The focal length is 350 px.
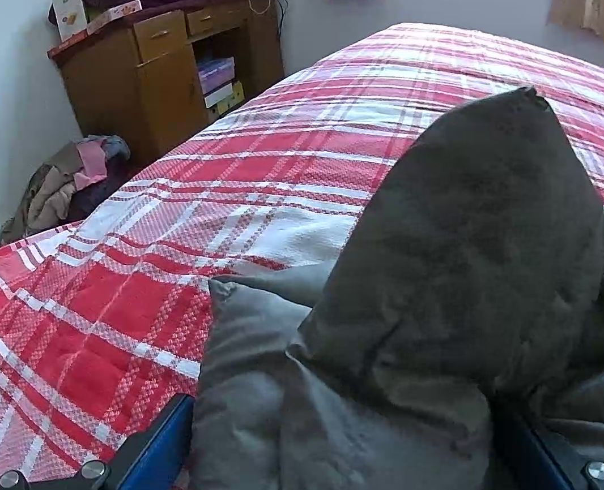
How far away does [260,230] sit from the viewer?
18.2 centimetres

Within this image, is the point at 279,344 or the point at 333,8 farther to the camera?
the point at 333,8

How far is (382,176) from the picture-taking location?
0.678ft

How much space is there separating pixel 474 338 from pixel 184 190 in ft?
0.686

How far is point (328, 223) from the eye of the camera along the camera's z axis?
0.584ft

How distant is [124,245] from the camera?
19.6cm

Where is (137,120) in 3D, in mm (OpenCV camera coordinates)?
(-662, -513, 1219)

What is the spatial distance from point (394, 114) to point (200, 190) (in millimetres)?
174

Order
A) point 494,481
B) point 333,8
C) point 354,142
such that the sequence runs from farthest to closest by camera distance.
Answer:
point 333,8, point 354,142, point 494,481

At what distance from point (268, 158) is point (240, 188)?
3.9 cm

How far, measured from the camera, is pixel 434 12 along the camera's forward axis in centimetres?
145.0

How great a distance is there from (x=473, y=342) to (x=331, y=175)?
155mm

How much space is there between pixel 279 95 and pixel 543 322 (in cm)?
37.2

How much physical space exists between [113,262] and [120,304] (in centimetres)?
4.0

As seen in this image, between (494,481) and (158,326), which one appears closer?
(494,481)

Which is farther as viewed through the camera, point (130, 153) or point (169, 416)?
point (130, 153)

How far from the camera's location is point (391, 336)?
82mm

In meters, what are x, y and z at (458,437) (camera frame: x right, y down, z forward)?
(0.038, 0.047, 0.070)

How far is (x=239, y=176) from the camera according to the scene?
0.233 m

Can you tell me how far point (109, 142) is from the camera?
4.066 feet

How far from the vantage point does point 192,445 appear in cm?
8.9

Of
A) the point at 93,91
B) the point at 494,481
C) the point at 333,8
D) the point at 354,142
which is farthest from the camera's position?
the point at 333,8

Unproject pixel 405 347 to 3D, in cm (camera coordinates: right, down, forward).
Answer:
(2.6, 2.5, 8.1)
